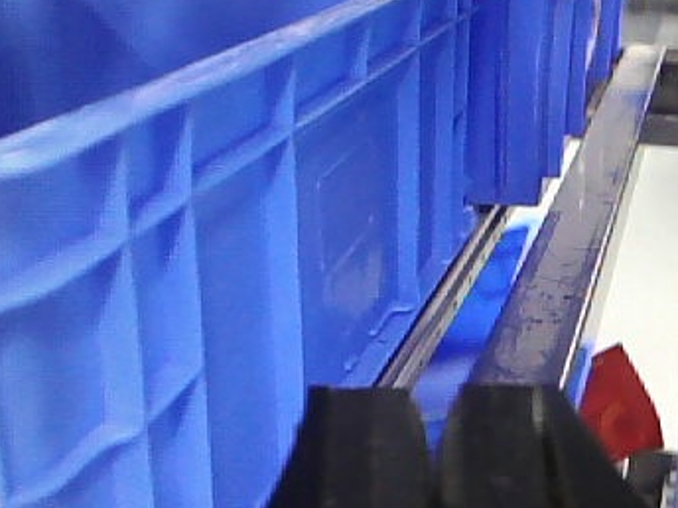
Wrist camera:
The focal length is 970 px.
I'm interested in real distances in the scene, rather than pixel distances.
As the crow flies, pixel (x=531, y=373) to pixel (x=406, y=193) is 0.105 metres.
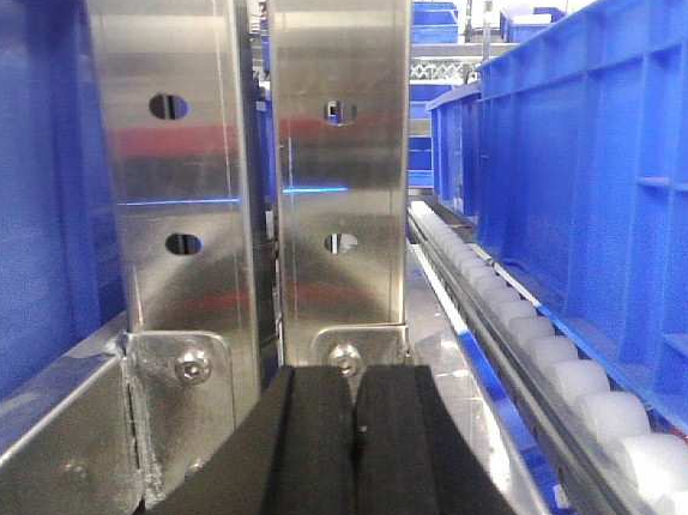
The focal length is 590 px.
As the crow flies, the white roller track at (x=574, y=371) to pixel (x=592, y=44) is 0.158 metres.
